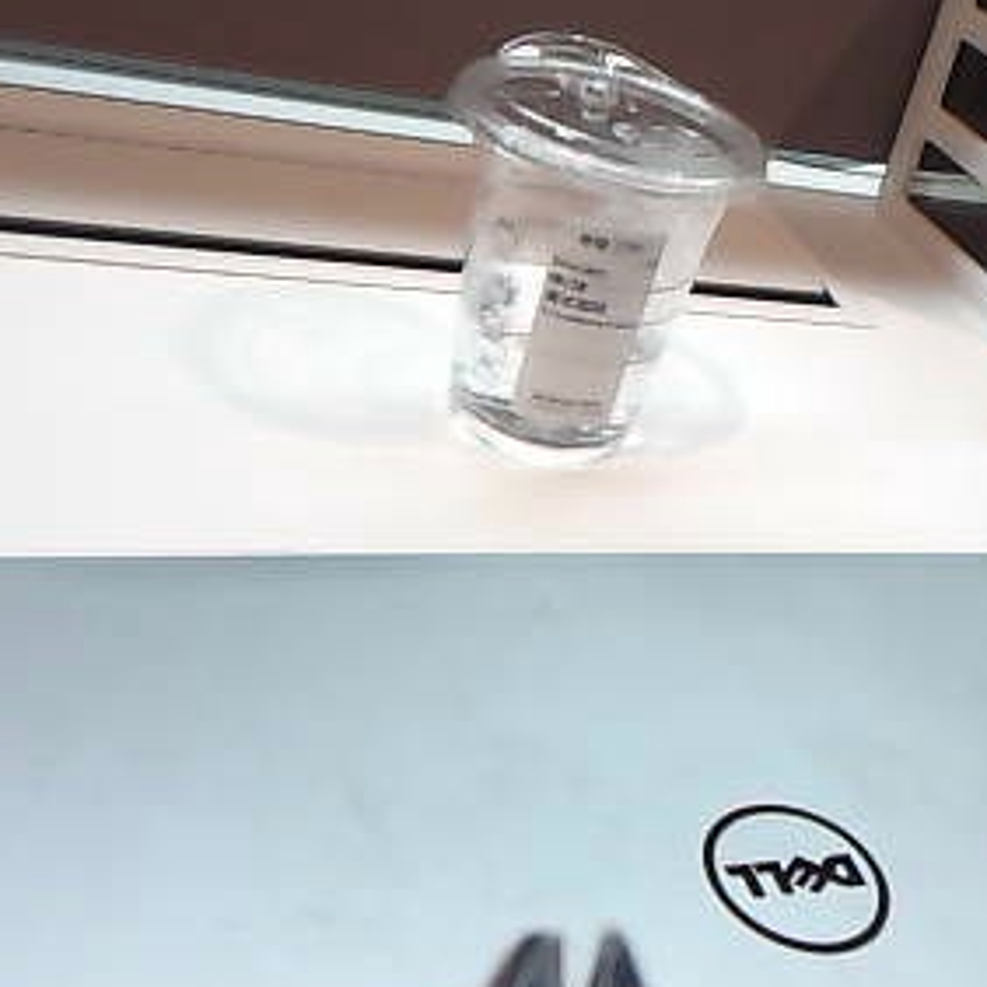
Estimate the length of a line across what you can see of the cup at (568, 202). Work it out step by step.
Real size ≈ 12.2 cm
Opposite edges: (459, 410), (642, 64)
Size in pixels = √((642 - 459)² + (410 - 64)²) = 391 px
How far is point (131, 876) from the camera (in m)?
0.281
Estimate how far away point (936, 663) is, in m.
0.413
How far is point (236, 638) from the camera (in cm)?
34.5
